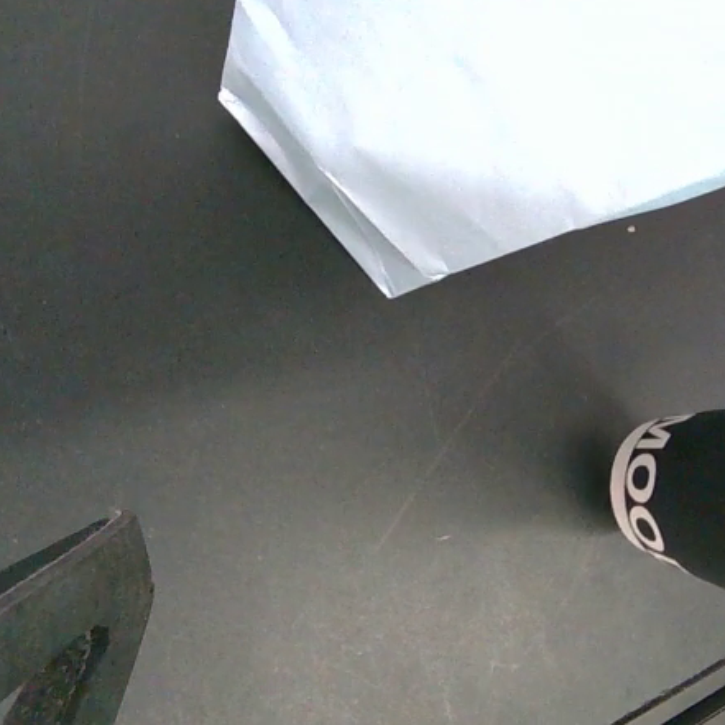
Query: Taking rightward in the camera view as positive, is the sideways position of the black paper cup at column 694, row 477 minus that of the gripper positive or negative?
Result: positive
Query: From the camera's perspective, should a hand pushing the black paper cup sideways toward the gripper start on its left or right side?
Result: right
